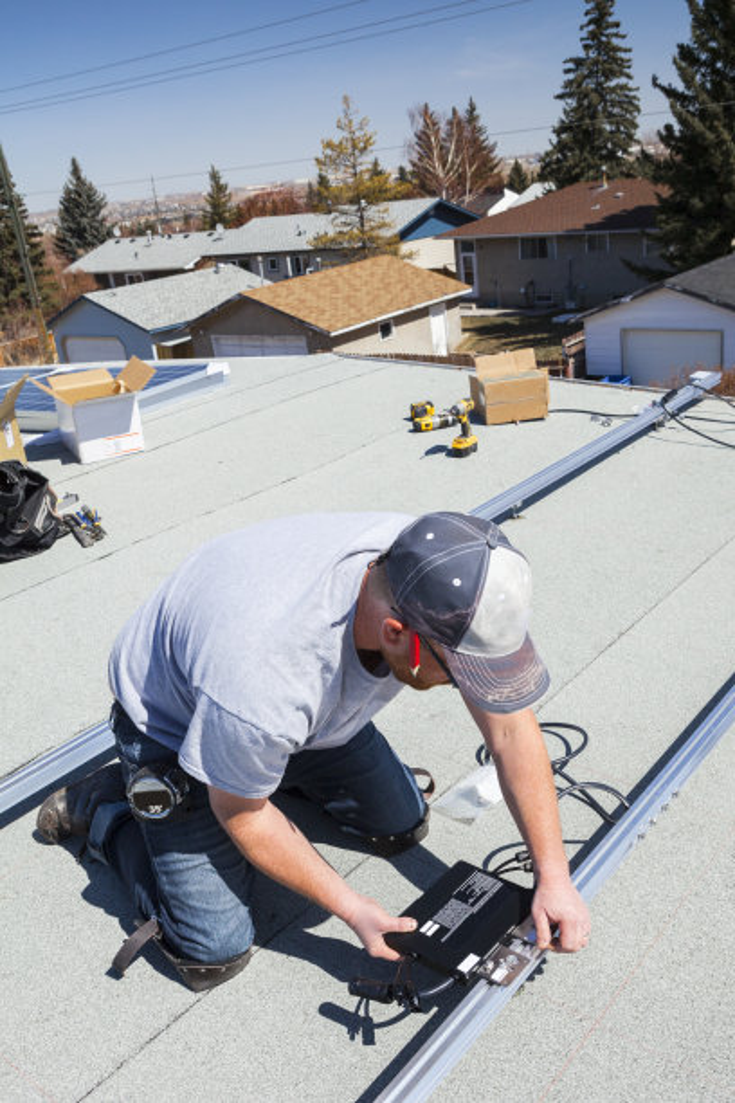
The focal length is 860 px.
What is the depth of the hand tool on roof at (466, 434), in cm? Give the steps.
Edges: (464, 400), (463, 457)
Physical size ≈ 37.8 cm
Apparent size = sqrt((464 - 463)^2 + (457 - 400)^2) = 57 px
Depth = focal length * physical size / apparent size = 860 * 37.8 / 57 = 570.3 cm
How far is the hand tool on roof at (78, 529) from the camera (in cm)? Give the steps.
Edges: (65, 514), (93, 546)
Physical size ≈ 24.0 cm
Apparent size = sqrt((93 - 65)^2 + (546 - 514)^2) = 43 px
Depth = focal length * physical size / apparent size = 860 * 24.0 / 43 = 480.0 cm
